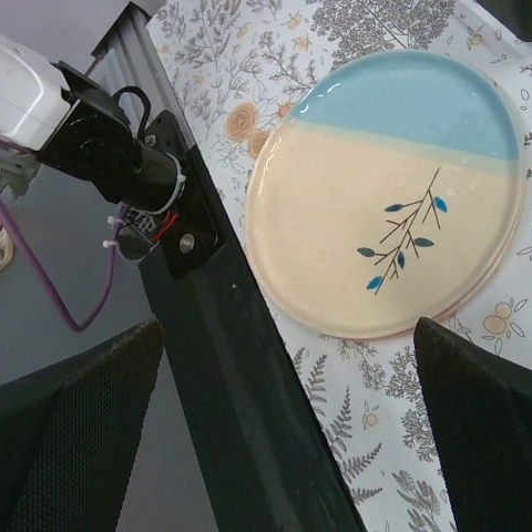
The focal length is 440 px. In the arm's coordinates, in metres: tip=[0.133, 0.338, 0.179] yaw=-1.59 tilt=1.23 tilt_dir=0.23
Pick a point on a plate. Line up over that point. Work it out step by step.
Plate: pixel (387, 183)
Going straight down, the gripper lands at: (432, 358)
Gap right in the picture ~ -0.014 m
Gap up in the picture ~ 0.119 m
Picture right, in the arm's axes = (cos(yaw), sin(yaw)) = (cos(-1.59), sin(-1.59)) = (-0.019, -1.000)
Picture up, in the arm's axes = (-sin(yaw), cos(yaw)) = (1.000, -0.019)
Move = gap right * picture right + gap up * picture up = -0.014 * (-0.019, -1.000) + 0.119 * (1.000, -0.019) = (0.119, 0.012) m
Target = tip + move = (0.133, 0.338) + (0.119, 0.012) = (0.252, 0.350) m
Distance to move = sqrt(0.119**2 + 0.012**2) = 0.120 m
Lined up before the move (within 0.02 m)? 0.120 >= 0.02, so no
